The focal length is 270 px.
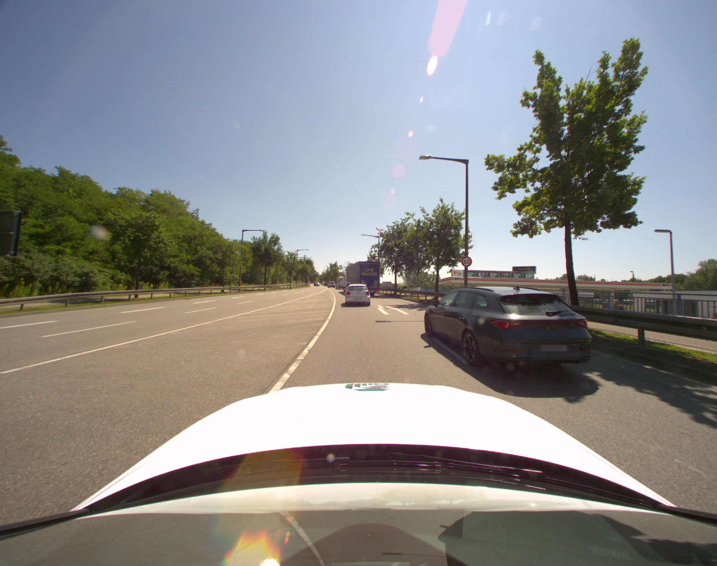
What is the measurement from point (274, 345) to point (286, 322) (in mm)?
3828

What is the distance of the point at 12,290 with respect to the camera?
17806mm

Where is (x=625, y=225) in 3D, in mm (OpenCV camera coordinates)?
(7013, -1491, 7198)

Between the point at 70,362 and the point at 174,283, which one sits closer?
the point at 70,362

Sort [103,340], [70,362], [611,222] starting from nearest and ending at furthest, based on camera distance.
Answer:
1. [70,362]
2. [103,340]
3. [611,222]

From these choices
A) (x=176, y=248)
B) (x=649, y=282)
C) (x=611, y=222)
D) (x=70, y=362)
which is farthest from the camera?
(x=649, y=282)

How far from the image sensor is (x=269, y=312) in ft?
45.0

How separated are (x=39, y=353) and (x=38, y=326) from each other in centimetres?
594

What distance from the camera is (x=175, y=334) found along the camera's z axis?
8.05 meters

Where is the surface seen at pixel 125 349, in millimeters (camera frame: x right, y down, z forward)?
(-5415, 1538, 6108)

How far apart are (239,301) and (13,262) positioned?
14558 mm

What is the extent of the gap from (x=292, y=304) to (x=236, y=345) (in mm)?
13063

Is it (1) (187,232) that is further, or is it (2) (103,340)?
(1) (187,232)

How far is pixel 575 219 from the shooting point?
25.4 feet

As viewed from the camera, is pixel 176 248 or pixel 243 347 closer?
pixel 243 347

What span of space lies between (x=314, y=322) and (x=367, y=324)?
2.07 metres

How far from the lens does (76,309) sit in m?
14.9

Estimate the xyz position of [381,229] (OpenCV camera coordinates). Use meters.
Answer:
(2.11, -6.13, 32.25)

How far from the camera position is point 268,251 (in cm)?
4243

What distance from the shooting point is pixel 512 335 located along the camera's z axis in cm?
397

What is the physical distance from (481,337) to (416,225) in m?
16.7

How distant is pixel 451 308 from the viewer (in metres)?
5.90

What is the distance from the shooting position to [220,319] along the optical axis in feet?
37.1
